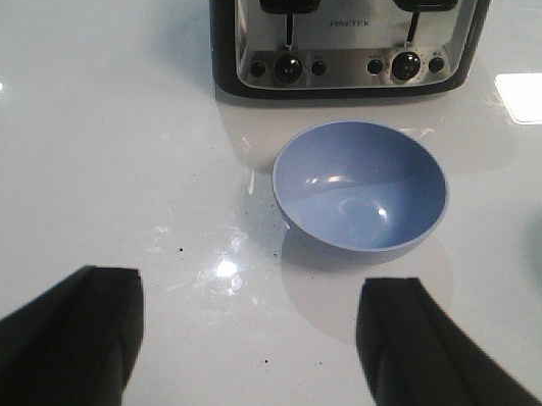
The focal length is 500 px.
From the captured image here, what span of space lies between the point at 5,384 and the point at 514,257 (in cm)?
40.9

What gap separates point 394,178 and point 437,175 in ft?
0.157

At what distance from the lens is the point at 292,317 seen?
14.72 inches

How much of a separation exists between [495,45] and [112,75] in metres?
0.443

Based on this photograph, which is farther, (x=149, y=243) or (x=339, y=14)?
(x=339, y=14)

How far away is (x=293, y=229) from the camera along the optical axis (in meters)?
0.374

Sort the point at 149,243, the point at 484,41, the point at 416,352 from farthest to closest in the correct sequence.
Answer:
the point at 484,41 → the point at 149,243 → the point at 416,352

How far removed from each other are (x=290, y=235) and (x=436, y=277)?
0.119 m

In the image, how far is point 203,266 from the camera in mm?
400

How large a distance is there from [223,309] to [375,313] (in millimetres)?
290

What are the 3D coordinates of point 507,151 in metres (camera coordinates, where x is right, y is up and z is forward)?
(0.224, 0.049, 0.483)

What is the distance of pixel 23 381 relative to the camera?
0.076m

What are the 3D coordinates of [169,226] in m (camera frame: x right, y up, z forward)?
(-0.086, -0.020, 0.425)

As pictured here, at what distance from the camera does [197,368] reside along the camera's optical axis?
1.147 feet

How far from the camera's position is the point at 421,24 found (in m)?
0.462

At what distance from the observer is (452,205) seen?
1.451 ft

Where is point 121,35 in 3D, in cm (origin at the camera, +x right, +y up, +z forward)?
(-18.3, 20.6, 60.8)

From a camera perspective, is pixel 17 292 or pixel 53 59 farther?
pixel 53 59

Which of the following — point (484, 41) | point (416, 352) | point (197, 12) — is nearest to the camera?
point (416, 352)

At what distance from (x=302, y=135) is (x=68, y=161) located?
0.227 metres

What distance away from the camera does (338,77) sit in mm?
492

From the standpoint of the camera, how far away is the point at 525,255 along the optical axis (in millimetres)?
410

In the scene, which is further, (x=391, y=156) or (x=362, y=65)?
(x=362, y=65)
